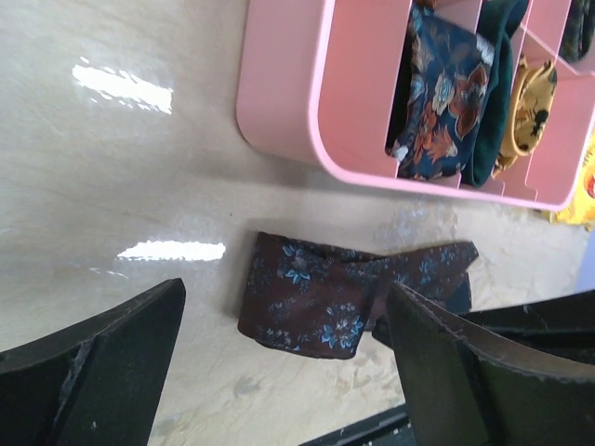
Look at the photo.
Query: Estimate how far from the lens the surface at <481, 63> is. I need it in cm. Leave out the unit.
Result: 19.9
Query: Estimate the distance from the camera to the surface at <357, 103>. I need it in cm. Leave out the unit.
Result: 20.1
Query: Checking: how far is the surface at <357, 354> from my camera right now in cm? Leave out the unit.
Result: 32.5
